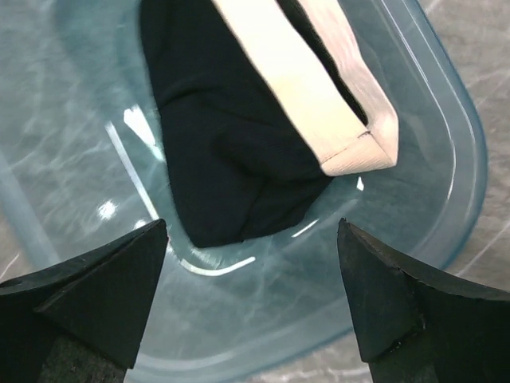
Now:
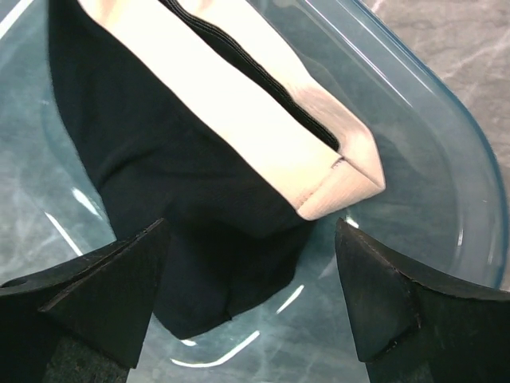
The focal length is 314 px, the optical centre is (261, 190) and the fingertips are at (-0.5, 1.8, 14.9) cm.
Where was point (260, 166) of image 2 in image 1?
[299, 122]
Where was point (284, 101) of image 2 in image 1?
[332, 74]
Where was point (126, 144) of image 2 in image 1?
[194, 79]
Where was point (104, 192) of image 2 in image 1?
[164, 112]
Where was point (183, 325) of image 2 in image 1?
[202, 237]
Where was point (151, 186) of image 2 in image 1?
[208, 119]
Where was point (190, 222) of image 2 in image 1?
[232, 153]
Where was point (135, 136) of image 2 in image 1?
[203, 74]
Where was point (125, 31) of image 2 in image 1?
out of view
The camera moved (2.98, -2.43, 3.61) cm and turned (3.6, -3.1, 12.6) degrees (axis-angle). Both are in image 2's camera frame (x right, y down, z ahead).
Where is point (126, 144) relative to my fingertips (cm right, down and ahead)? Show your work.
In image 1: (194, 79)
Lens distortion: small
With the camera's turn undone = (194, 79) rotated by (-3.6, 3.1, -12.6) degrees = (193, 117)
Shift in x = 193 − 126 = 67 px
Pixels from centre = 193 − 261 = -68 px
Depth = (focal length × move right − pixels from centre × move ahead) / shift = (314 × 2.98 − (-68) × 3.61) / 67 = (935.72 − (-245.48)) / 67 = 1181.2 / 67 = 17.6 cm
Right of the camera = (x − centre x) × depth / focal length = (126 − 261) × 17.6 / 314 = -7.6 cm
Down from the camera = (y − centre y) × depth / focal length = (144 − 190) × 17.6 / 314 = -2.6 cm
Offset = (right, down, depth) − fingertips = (-7.6, -2.6, 17.6) − (-0.5, 1.8, 14.9) = (-7.1, -4.4, 2.7) cm
Would the fingertips close on that exact spot? no
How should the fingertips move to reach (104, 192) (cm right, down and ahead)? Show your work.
In image 1: (164, 112)
Lens distortion: small
With the camera's turn undone = (164, 112) rotated by (-3.6, 3.1, -12.6) degrees = (171, 154)
Shift in x = 171 − 104 = 67 px
Pixels from centre = 171 − 261 = -90 px
Depth = (focal length × move right − pixels from centre × move ahead) / shift = (314 × 2.98 − (-90) × 3.61) / 67 = (935.72 − (-324.9)) / 67 = 1260.62 / 67 = 18.8 cm
Right of the camera = (x − centre x) × depth / focal length = (104 − 261) × 18.8 / 314 = -9.4 cm
Down from the camera = (y − centre y) × depth / focal length = (192 − 190) × 18.8 / 314 = 0.1 cm
Offset = (right, down, depth) − fingertips = (-9.4, 0.1, 18.8) − (-0.5, 1.8, 14.9) = (-8.9, -1.7, 3.9) cm
Would the fingertips close on that exact spot? no
